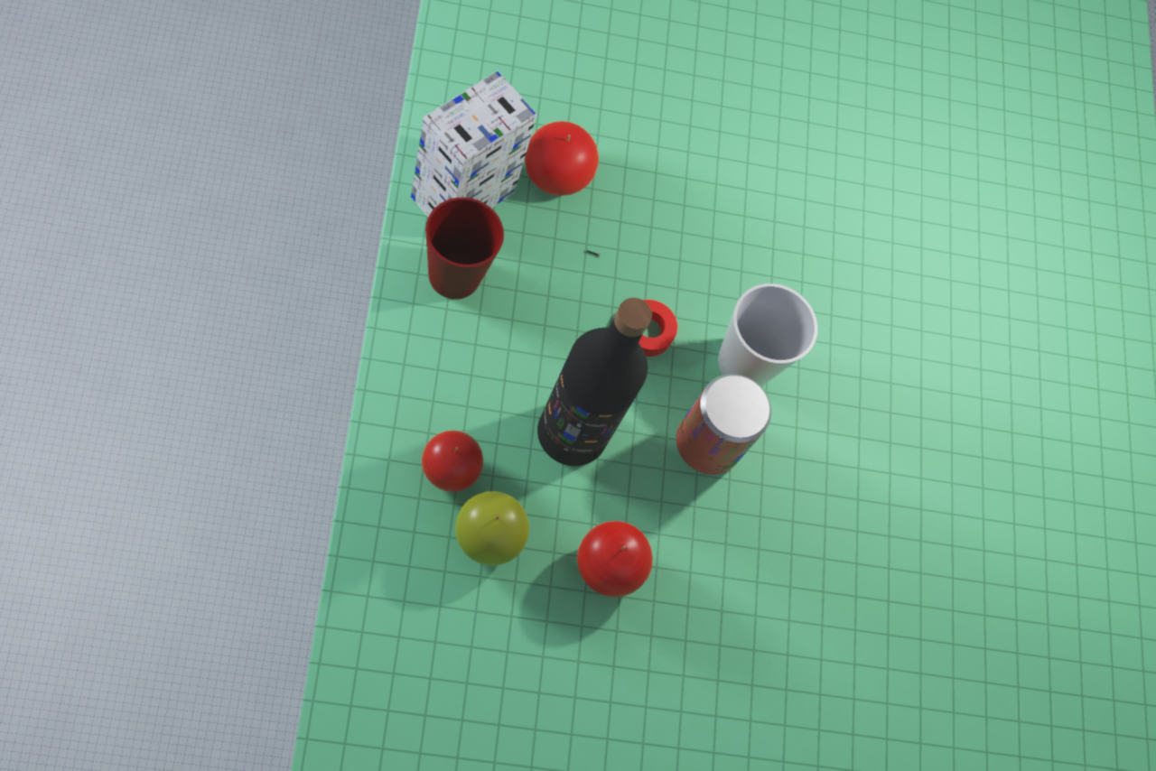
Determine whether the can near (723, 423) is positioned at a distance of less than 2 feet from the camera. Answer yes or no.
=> no
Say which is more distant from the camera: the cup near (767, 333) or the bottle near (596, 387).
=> the cup
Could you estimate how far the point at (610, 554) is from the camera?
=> 4.7 feet
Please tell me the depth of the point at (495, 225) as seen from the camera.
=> 5.0 feet
